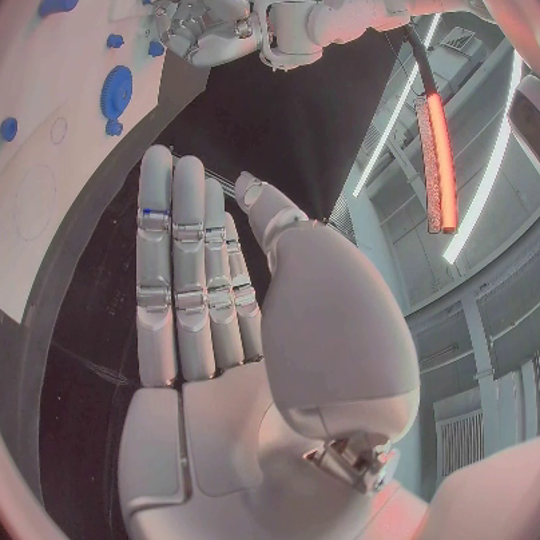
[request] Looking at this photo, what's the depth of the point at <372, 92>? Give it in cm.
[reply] 93.6 cm.
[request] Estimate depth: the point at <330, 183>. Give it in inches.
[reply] 50.6 in.
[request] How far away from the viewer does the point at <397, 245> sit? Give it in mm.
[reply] 2430 mm.
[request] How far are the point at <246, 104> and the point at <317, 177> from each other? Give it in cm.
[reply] 64.8 cm.
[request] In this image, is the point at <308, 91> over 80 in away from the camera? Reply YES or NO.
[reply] NO.
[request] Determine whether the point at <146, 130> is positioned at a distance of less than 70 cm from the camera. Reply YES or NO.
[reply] YES.
